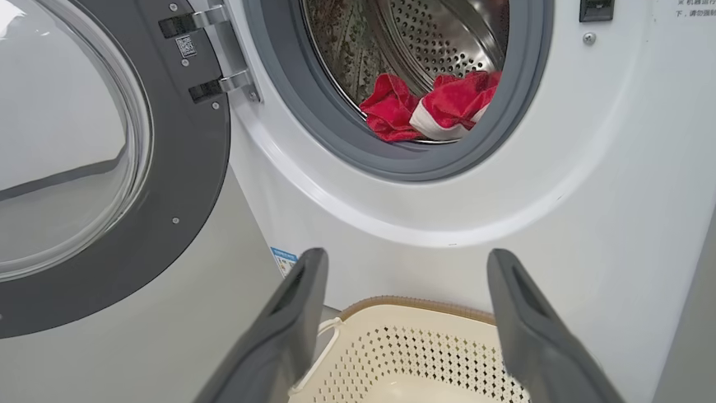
farther item, pixel <665, 208> vs pixel <212, 343> = pixel <212, 343>
measured depth of pixel <450, 388> (mm) = 530
range to pixel <311, 161> (mm) = 527
